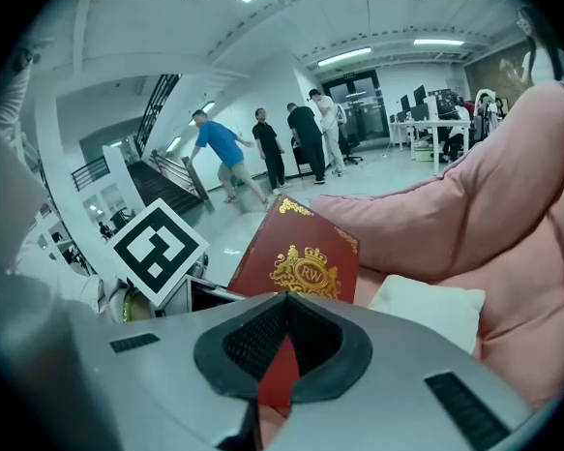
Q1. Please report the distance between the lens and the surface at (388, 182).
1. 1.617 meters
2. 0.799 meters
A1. 1

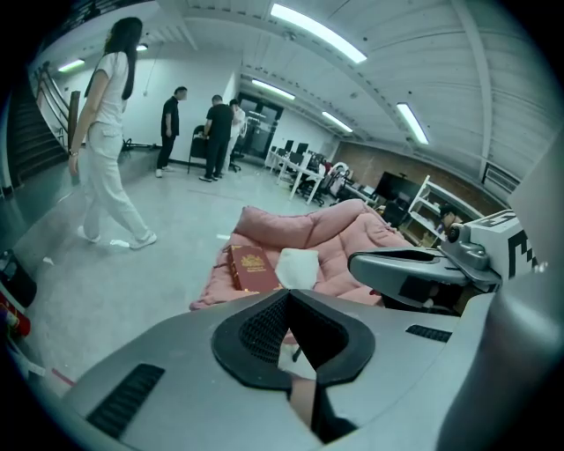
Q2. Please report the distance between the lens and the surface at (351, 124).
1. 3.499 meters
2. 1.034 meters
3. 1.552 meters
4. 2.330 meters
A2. 1

